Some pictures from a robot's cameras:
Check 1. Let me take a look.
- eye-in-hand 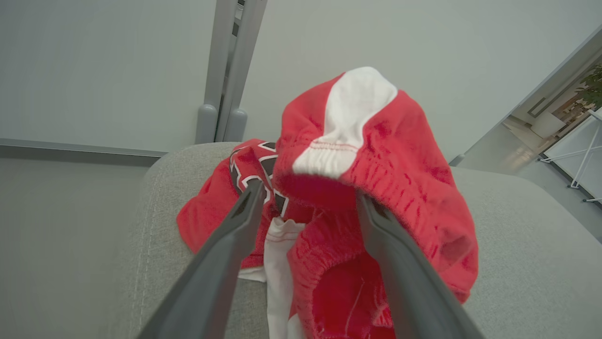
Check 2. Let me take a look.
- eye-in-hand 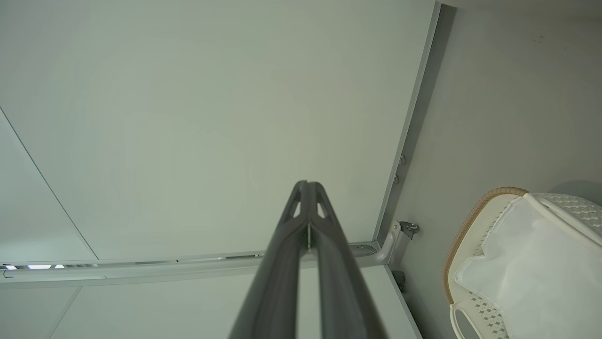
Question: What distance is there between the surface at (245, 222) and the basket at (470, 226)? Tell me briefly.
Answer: About 71.3cm, straight-line.

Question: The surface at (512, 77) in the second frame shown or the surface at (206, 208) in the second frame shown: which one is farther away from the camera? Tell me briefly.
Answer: The surface at (206, 208) in the second frame shown is further away.

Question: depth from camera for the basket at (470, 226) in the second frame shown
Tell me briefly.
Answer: Its depth is about 42.4cm.

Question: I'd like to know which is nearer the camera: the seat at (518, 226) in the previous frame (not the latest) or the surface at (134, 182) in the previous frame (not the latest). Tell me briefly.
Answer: Pretty sure it's the seat at (518, 226) in the previous frame (not the latest).

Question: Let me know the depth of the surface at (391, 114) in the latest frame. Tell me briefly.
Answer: The camera is 71.8cm from the surface at (391, 114) in the latest frame.

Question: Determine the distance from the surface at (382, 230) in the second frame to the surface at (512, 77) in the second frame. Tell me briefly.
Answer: It's about 73.2cm.

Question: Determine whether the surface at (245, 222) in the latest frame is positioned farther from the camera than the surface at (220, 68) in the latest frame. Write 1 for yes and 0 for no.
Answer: 1

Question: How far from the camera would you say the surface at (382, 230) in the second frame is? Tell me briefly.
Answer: Roughly 102.2cm from the viewpoint.

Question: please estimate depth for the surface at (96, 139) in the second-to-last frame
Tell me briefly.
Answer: About 51.2cm from the camera.

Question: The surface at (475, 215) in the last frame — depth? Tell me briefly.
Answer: 41.0cm or so.

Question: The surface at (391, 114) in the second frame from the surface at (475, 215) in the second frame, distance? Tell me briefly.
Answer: About 40.0cm apart.

